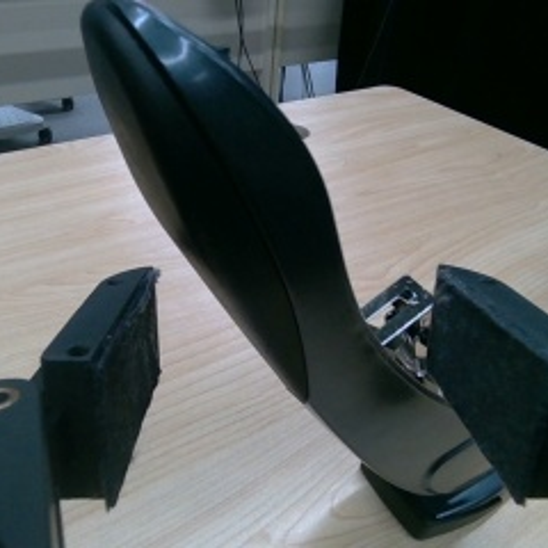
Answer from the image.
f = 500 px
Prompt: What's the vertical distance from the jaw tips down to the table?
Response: 157mm

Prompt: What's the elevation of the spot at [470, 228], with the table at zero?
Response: 0mm

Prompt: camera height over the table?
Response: 233mm

